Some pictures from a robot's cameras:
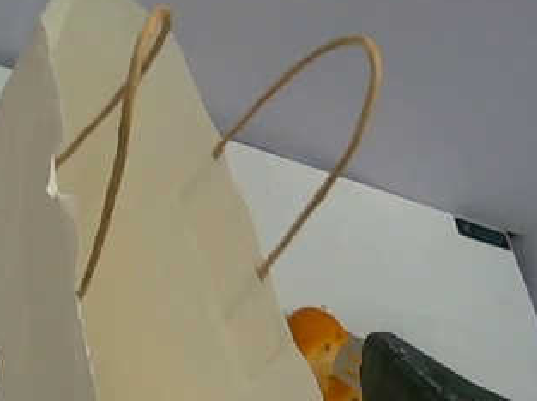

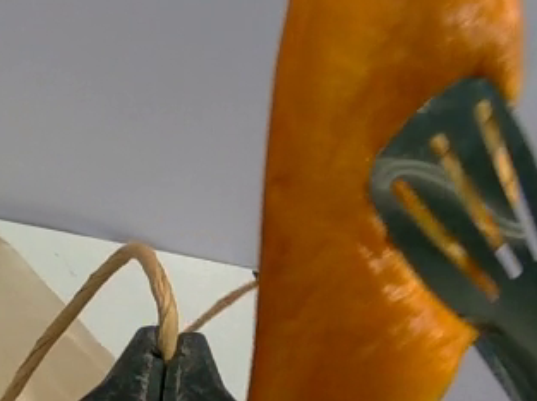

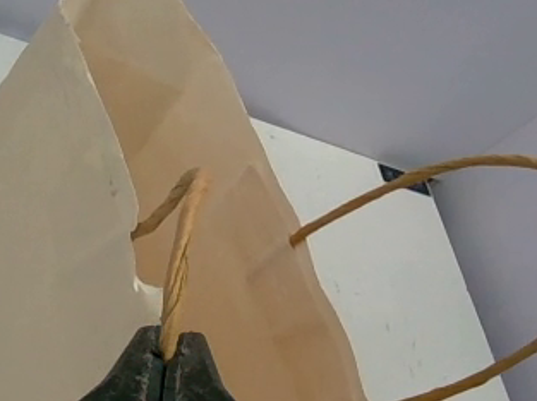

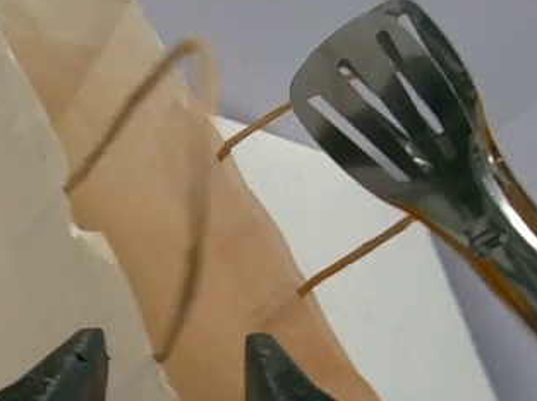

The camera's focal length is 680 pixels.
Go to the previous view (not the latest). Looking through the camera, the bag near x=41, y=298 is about twenty-three centimetres away.
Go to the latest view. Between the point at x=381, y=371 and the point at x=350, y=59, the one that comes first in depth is the point at x=350, y=59.
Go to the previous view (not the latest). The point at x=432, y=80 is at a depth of ninety centimetres.
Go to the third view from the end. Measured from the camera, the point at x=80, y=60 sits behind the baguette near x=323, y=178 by forty-nine centimetres.
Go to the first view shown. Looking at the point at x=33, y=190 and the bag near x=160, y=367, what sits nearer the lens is the point at x=33, y=190.
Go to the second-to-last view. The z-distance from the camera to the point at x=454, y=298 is ninety-five centimetres.
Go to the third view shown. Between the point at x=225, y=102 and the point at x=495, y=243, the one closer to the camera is the point at x=225, y=102.
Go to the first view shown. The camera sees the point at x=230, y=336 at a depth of thirty-four centimetres.
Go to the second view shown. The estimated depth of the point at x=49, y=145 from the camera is seventy-two centimetres.
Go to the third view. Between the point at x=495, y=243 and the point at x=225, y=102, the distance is eighty-one centimetres.
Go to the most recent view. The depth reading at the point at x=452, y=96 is twenty-one centimetres.
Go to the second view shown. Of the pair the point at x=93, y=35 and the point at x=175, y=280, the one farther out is the point at x=175, y=280.
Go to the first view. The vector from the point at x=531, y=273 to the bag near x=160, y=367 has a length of eighty-five centimetres.
